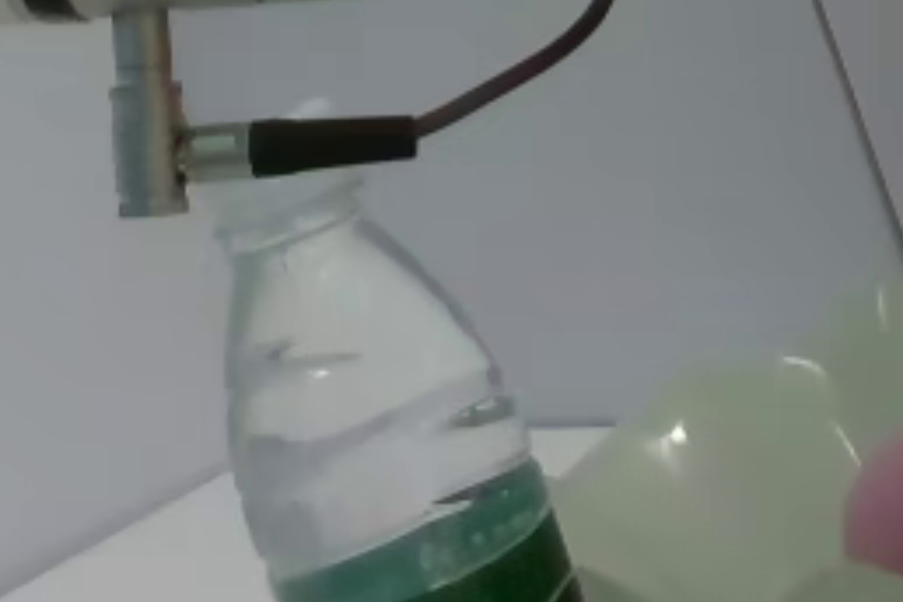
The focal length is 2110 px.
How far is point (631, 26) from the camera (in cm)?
71.9
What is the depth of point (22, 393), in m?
0.896
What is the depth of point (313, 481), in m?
0.419
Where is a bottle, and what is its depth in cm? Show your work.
Pixel: (386, 477)
Edge pixels: (271, 569), (542, 475)
Size in the image = sqrt((542 - 271)^2 + (569 - 475)^2) = 287 px
Actual size: about 5.7 cm
Depth = focal length * actual size / size in the image = 2110 * 5.7 / 287 = 41.9 cm
